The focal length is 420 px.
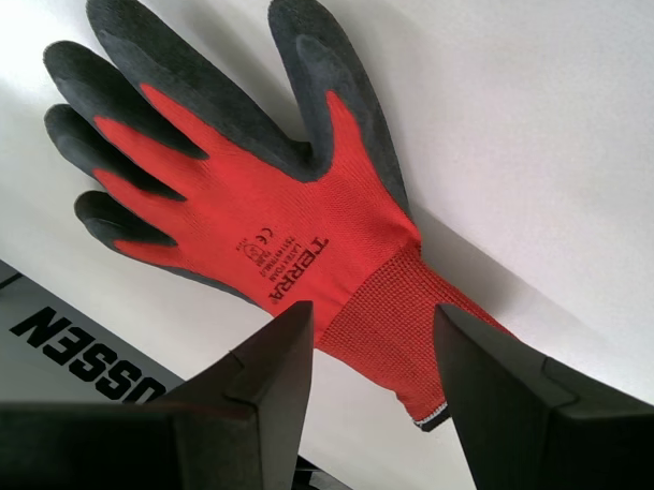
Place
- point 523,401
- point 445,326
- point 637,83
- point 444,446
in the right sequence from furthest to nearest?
point 444,446, point 637,83, point 445,326, point 523,401

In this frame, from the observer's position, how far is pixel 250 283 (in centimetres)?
21.6

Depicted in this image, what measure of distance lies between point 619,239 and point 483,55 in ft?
0.344

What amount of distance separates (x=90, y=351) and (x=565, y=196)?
0.583 m

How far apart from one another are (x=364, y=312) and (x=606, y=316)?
4.77 inches

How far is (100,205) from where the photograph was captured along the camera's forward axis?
0.224 metres

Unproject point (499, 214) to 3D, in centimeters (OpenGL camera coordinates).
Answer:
(8.2, 1.4, -19.6)

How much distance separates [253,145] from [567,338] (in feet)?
0.602

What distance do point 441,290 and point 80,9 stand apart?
0.718 feet

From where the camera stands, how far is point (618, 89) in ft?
0.545

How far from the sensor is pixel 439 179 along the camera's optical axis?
0.644ft

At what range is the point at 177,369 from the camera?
0.282 metres

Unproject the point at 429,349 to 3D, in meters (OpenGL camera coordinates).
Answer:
(0.049, -0.050, -0.198)

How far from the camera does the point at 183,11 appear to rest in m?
0.193

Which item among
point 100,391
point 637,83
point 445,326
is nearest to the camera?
point 445,326

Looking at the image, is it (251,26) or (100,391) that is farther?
(100,391)

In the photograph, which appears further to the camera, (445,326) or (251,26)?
(251,26)

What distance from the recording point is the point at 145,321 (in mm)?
272

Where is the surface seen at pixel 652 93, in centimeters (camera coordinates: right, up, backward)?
(13.1, 6.1, -16.4)

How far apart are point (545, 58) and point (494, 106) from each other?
1.02 inches

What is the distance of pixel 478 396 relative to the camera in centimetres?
7.8

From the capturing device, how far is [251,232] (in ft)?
0.654
